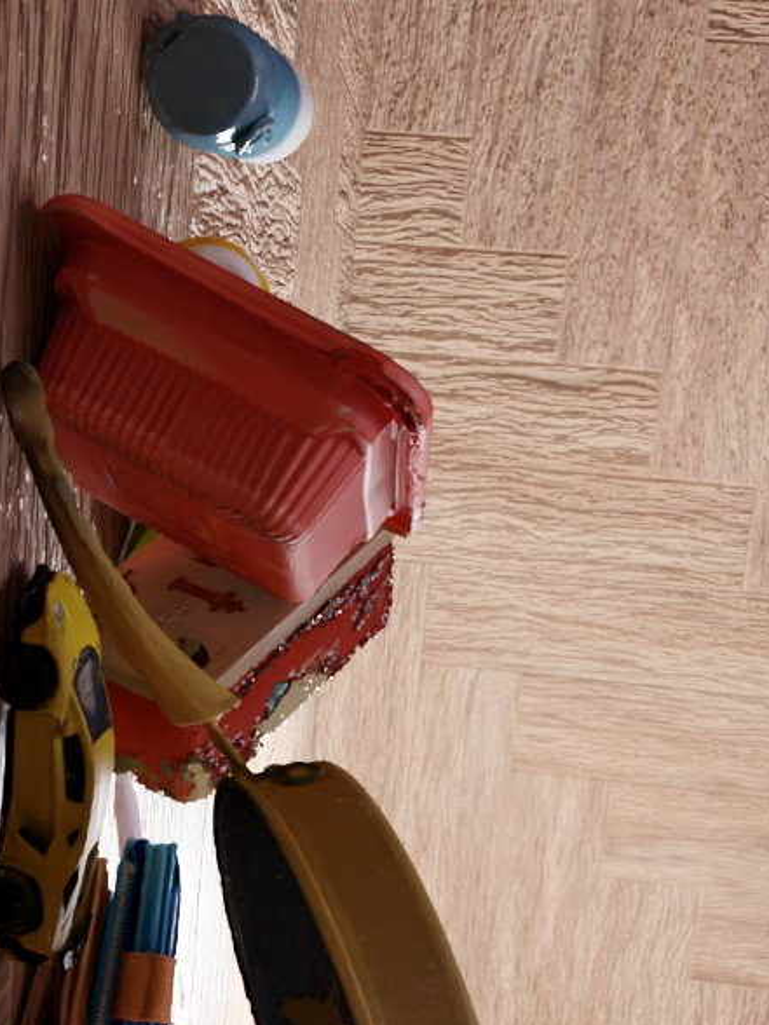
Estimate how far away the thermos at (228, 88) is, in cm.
83.4
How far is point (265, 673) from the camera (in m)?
0.676
